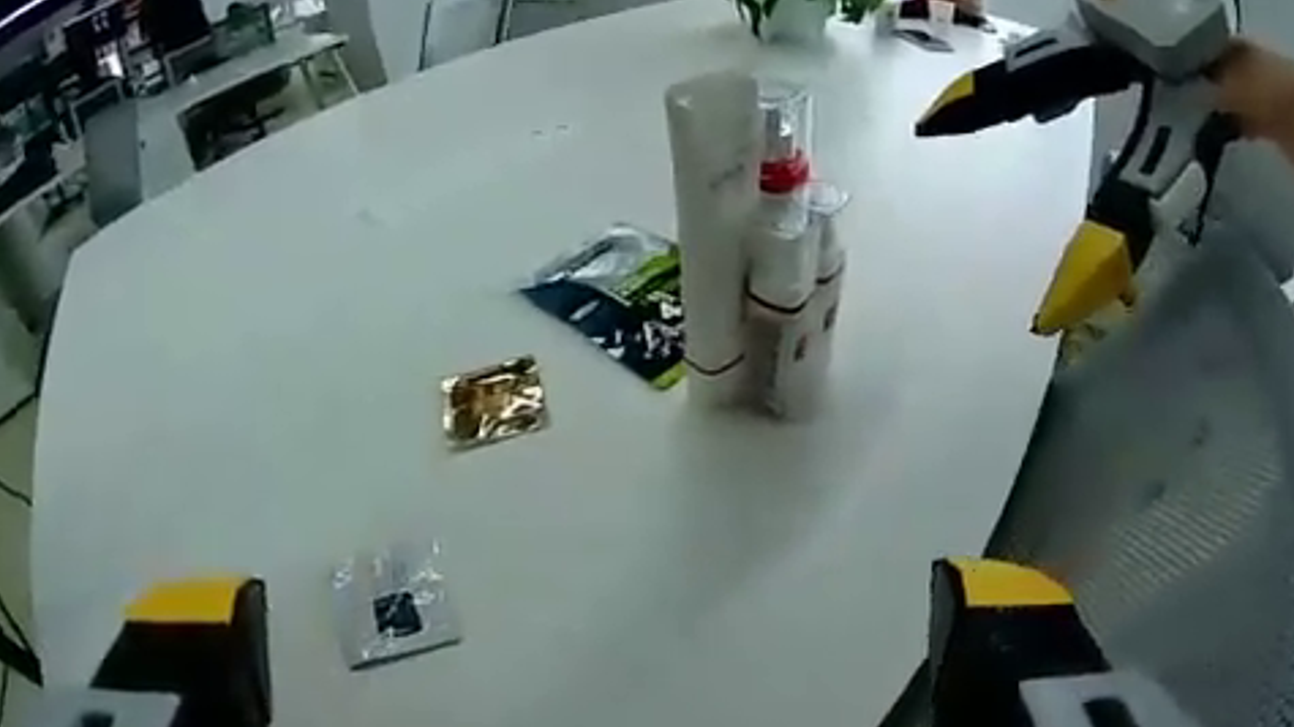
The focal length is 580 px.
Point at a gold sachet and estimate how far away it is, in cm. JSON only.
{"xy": [494, 398], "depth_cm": 34.9}
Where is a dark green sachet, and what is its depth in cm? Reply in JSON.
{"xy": [619, 300], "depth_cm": 40.8}
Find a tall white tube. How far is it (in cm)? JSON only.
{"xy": [712, 227], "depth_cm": 24.6}
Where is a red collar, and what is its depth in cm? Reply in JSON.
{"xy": [788, 170], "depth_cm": 27.0}
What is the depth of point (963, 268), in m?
0.392
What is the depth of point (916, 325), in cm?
35.1
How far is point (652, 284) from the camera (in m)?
0.415
